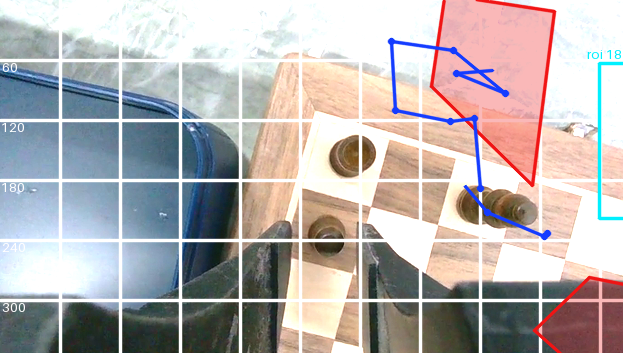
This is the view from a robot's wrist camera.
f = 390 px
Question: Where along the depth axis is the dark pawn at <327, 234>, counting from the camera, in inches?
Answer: 6.3 in.

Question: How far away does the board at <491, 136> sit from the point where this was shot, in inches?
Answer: 6.6 in.

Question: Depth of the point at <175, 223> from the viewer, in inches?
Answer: 7.5 in.

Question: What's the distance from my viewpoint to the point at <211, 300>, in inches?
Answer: 3.2 in.

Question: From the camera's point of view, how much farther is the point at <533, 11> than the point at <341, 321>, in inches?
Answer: 1.0 in.

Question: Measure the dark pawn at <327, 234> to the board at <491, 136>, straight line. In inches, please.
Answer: 3.3 in.

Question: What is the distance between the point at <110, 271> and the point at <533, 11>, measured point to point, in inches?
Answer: 9.7 in.

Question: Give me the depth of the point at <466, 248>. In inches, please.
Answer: 6.6 in.

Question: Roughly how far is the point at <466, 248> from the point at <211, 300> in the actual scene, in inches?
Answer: 4.9 in.

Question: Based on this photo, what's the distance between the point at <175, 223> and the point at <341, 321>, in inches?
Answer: 3.6 in.

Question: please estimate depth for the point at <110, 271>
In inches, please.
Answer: 7.5 in.

